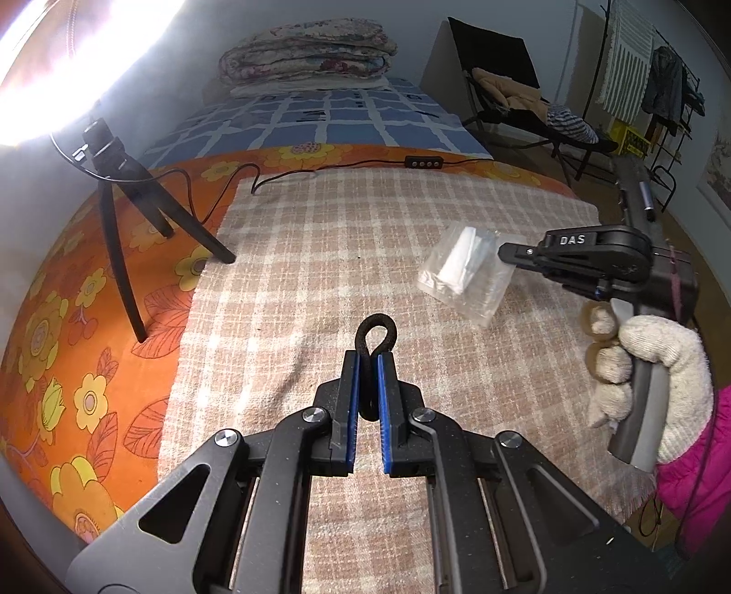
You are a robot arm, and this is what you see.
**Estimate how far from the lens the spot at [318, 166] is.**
About 408 millimeters

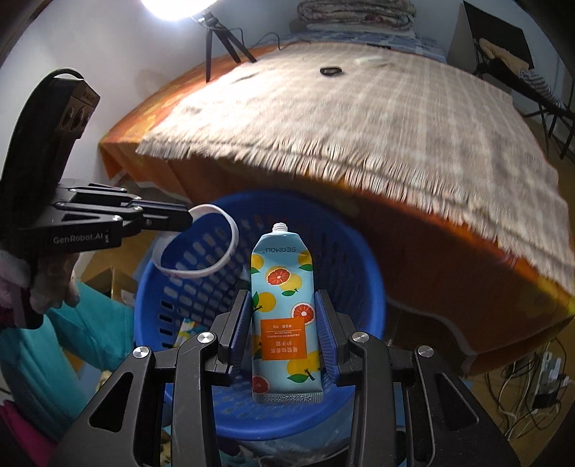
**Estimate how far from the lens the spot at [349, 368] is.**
About 64 millimeters

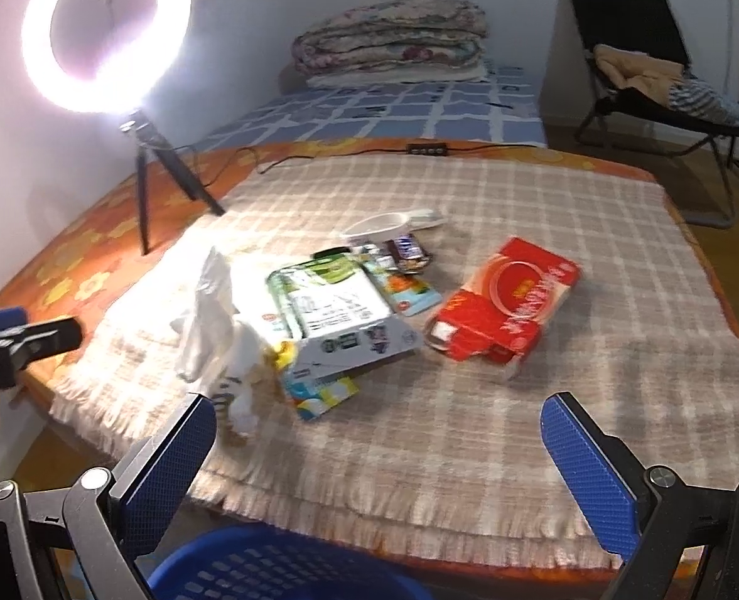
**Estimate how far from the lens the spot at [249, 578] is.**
About 286 millimeters

